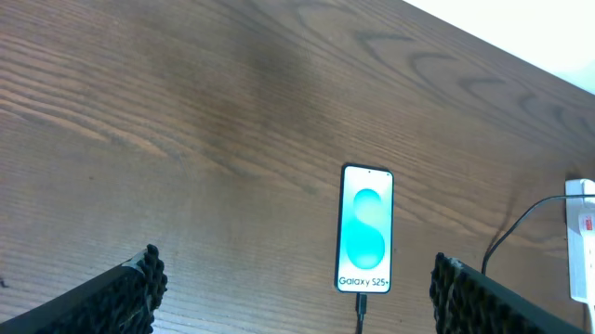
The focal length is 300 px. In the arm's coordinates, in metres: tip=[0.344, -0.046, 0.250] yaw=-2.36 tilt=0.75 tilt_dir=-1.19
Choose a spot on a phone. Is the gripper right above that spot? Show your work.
Phone: at (364, 236)
Going straight down, the gripper lands at: (219, 246)
Error right in the picture ≈ 0.178 m
Error up in the picture ≈ 0.013 m
Picture right, in the arm's axes = (cos(yaw), sin(yaw)) = (cos(-2.36), sin(-2.36)) = (-0.710, -0.704)
Picture up, in the arm's axes = (-sin(yaw), cos(yaw)) = (0.704, -0.710)
Move = error right * picture right + error up * picture up = 0.178 * (-0.710, -0.704) + 0.013 * (0.704, -0.710) = (-0.117, -0.135) m
Target = tip + move = (0.344, -0.046) + (-0.117, -0.135) = (0.227, -0.181) m
Distance to move = sqrt((-0.117)^2 + (-0.135)^2) = 0.179 m
Lined up (within 0.02 m)? 0.179 >= 0.02, so no
